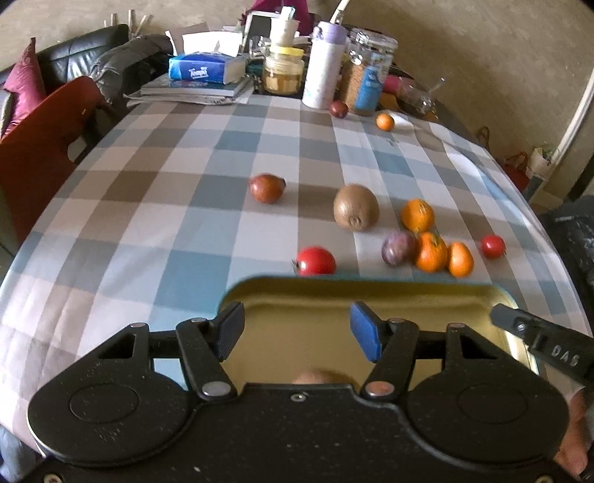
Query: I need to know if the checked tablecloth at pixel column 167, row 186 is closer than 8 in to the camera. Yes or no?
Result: No.
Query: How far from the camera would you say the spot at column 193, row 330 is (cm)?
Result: 8.9 cm.
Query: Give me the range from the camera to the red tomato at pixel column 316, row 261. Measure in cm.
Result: About 23.9 cm.
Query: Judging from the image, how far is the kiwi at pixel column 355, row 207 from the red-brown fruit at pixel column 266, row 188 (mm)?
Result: ~97 mm
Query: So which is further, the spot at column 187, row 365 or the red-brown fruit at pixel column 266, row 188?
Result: I'd go with the red-brown fruit at pixel column 266, row 188.
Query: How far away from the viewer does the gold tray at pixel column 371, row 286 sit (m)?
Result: The camera is 0.235 m from the gold tray at pixel column 371, row 286.
